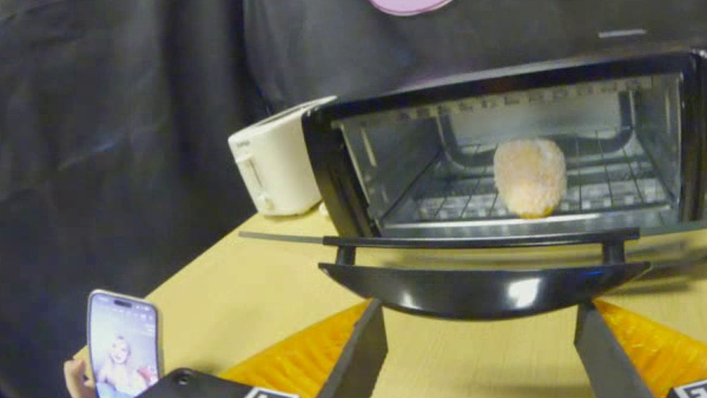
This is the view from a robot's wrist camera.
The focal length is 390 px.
- farther from lens, the surface at [404, 224] or the surface at [573, 35]: The surface at [573, 35]
- distance from camera to the surface at [671, 364]: 7.1 centimeters
- the surface at [298, 316] z distance from camera: 37.9 centimeters
- the surface at [408, 37] camera range: 71.9 centimeters
- nearest to cam (the surface at [691, 80]|the surface at [481, 360]): The surface at [691, 80]
- the surface at [691, 80] to the surface at [404, 224] straight line: 26.0 centimeters
- d(the surface at [481, 360], the surface at [573, 35]): 62.4 centimeters
